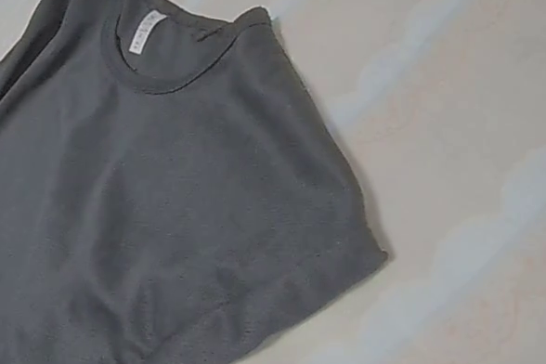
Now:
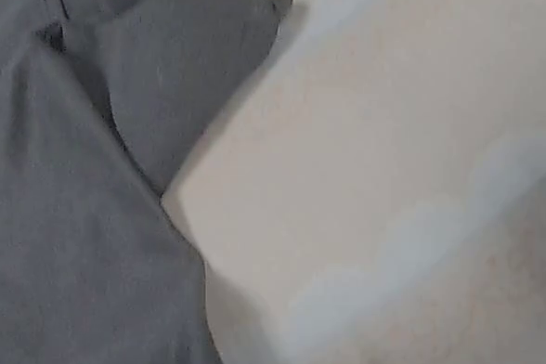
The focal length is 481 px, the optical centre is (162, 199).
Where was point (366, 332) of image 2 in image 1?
[425, 338]
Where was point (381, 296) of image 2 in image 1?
[435, 305]
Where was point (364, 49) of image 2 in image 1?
[403, 106]
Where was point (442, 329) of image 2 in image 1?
[491, 325]
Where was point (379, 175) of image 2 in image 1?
[424, 205]
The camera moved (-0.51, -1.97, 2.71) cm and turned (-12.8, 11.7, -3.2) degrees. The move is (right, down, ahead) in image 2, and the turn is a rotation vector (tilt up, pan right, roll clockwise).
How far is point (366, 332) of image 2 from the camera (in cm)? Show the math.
Same point in image 1: (425, 338)
Lens distortion: too large to triangulate
Depth by eye ≈ 10.8 cm
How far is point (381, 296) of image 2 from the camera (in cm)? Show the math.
Same point in image 1: (435, 305)
Lens distortion: too large to triangulate
Depth by eye ≈ 10.9 cm
